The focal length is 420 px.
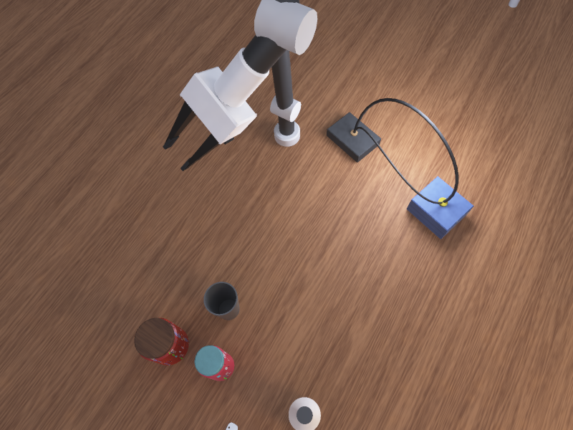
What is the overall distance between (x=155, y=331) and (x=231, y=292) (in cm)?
18.5

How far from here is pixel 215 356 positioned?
845 mm

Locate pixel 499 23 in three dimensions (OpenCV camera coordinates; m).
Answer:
(0.702, -0.632, 1.386)

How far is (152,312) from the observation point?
102.9 cm

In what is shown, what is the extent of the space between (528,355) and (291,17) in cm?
89.6

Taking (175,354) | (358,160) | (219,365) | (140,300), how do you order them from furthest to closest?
(358,160), (140,300), (175,354), (219,365)

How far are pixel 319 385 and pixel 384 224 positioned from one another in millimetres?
432

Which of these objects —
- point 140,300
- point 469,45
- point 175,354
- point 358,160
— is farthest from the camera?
point 469,45

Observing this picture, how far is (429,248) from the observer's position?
42.16 inches

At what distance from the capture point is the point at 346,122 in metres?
1.20

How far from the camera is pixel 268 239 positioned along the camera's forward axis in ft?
3.60

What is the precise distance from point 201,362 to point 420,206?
0.64 m

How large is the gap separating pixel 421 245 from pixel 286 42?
0.71 m

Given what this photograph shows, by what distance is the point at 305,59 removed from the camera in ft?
4.43

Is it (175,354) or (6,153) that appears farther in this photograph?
(6,153)

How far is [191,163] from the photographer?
2.418 feet

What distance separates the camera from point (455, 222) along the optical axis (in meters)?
1.03

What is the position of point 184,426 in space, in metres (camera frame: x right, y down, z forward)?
(-0.223, 0.463, 0.921)

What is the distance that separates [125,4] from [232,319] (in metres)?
1.19

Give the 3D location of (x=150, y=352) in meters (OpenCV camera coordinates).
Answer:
(-0.281, 0.284, 0.867)

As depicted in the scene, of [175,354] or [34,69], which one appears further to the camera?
[34,69]

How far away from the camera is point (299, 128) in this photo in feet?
3.94
